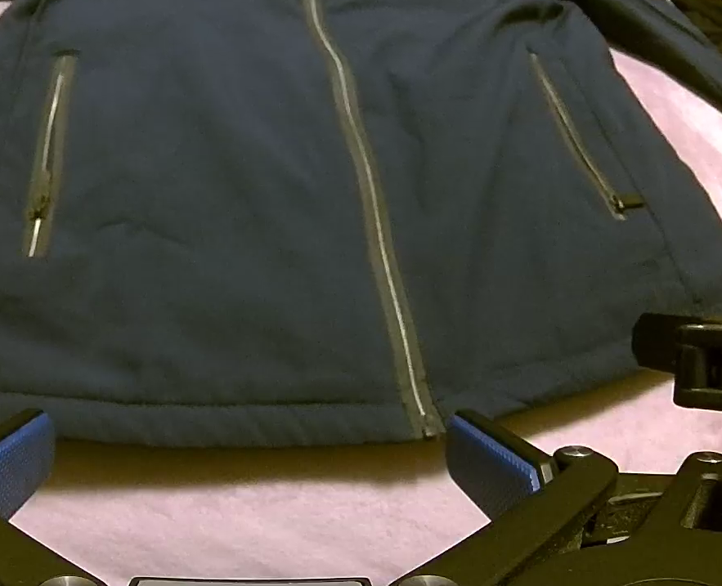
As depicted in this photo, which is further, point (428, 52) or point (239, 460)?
point (428, 52)

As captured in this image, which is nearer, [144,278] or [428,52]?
[144,278]

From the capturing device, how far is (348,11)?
433 millimetres

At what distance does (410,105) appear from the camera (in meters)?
0.381

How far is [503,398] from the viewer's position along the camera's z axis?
30.5cm

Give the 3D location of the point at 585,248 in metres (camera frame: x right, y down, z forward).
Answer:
(0.138, -0.025, 0.357)

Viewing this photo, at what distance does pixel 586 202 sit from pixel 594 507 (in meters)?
0.321

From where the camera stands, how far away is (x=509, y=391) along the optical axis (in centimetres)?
30.7

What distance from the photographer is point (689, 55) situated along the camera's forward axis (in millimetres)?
537

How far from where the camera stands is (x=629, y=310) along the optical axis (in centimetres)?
34.4

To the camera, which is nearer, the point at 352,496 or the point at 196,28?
the point at 352,496

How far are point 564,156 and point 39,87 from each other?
340 mm

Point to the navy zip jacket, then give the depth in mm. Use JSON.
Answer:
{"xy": [246, 151], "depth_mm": 330}

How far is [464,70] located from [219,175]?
0.201 metres

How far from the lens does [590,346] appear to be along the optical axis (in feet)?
1.079

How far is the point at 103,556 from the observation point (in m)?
0.227

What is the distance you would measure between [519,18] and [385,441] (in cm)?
37.3

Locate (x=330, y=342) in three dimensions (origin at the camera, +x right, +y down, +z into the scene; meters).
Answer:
(-0.014, 0.023, 0.288)
